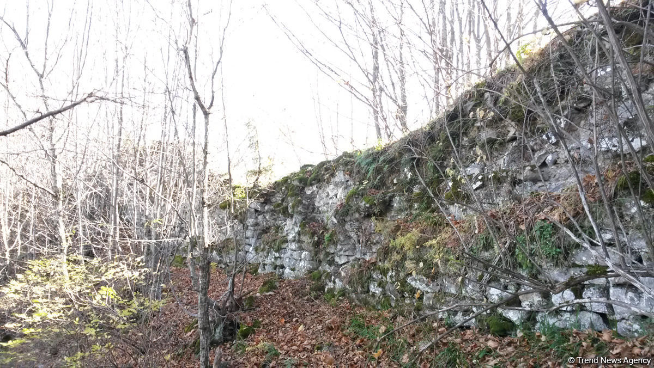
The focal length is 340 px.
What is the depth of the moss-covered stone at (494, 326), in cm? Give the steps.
Opposite edges: (480, 316), (512, 333)
True span ≈ 36.1 cm
Apparent span = √((512 − 480)² + (333 − 316)²) = 36 px
Distance = focal length × true span ÷ apparent span = 340 × 36.1 ÷ 36 = 340.9 cm
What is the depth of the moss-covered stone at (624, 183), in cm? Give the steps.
Opposite edges: (617, 180), (640, 180)
True span ≈ 18.5 cm
Apparent span = 640 − 617 = 23 px
Distance = focal length × true span ÷ apparent span = 340 × 18.5 ÷ 23 = 273.5 cm
